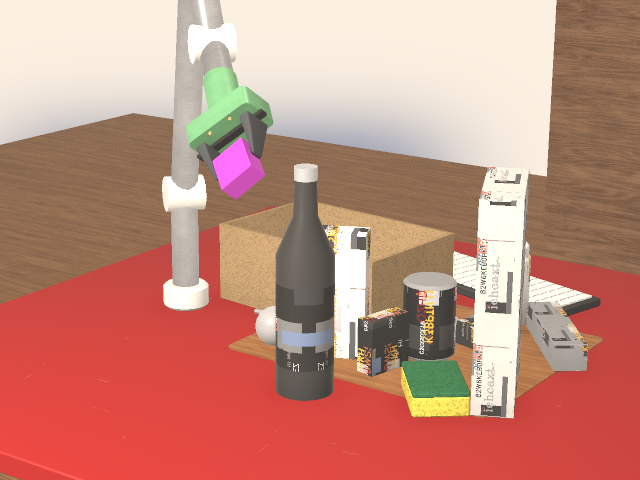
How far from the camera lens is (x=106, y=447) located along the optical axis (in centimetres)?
165.9

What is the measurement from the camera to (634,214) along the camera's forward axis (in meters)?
4.79

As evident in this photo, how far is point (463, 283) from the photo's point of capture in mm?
2219

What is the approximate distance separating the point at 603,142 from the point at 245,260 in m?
2.89

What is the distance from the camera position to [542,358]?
194.5cm

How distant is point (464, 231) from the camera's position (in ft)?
19.30

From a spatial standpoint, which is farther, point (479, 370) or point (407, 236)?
point (407, 236)

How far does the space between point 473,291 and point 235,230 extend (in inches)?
15.18

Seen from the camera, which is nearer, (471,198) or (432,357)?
(432,357)

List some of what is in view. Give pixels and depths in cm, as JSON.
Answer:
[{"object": "sponge", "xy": [435, 388], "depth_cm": 175.3}]

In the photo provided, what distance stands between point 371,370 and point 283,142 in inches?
224.09

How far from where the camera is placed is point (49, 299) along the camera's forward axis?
217.4 centimetres

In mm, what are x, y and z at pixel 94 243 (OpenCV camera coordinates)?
(-916, 14, 5672)

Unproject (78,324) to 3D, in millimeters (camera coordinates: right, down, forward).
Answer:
(-357, 125, 2067)

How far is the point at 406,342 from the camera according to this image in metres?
1.91

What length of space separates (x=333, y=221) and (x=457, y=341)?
36.0 centimetres

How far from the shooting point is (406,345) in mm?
1908

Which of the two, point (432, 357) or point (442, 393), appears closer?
point (442, 393)
